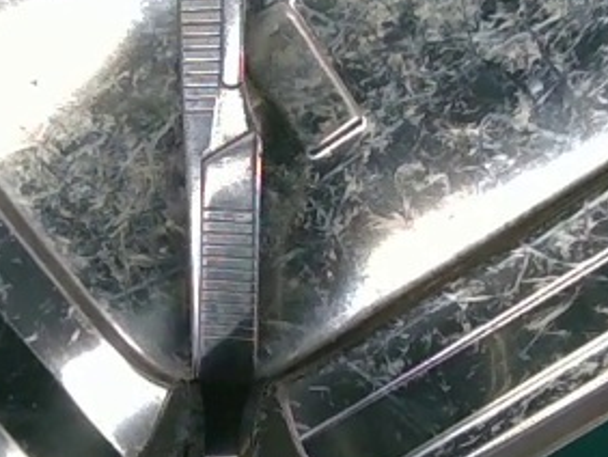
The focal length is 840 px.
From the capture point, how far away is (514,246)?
157mm

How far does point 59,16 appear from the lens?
14.1 centimetres

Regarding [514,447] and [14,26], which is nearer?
[14,26]

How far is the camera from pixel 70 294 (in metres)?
0.155

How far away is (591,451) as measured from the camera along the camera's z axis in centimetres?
17.1

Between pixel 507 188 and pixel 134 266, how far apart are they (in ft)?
0.228

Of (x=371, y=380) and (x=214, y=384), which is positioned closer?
(x=214, y=384)

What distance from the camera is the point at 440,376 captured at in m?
0.163

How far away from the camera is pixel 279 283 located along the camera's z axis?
0.513ft

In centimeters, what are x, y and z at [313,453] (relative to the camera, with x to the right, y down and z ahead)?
(0.2, 4.5, 16.6)

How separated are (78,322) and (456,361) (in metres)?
0.072

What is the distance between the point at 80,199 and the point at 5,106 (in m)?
0.020

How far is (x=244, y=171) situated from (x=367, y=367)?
0.051 meters

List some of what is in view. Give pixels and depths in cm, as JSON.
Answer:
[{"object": "scalpel handle", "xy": [210, 50], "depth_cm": 13.0}]

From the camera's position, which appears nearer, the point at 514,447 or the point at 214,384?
the point at 214,384

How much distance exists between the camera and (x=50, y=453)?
16.4cm

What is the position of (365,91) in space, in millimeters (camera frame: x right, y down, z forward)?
(11, -24, 148)

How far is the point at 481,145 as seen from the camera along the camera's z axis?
0.152 m
